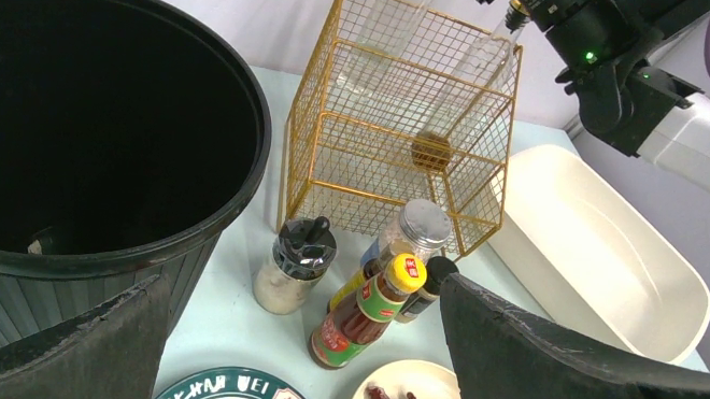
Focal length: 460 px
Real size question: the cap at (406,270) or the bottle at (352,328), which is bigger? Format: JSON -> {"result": "bottle"}
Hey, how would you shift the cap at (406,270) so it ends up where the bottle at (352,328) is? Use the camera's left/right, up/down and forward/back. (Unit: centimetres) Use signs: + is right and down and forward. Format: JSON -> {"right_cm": -3.9, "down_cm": 6.2, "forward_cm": 6.1}
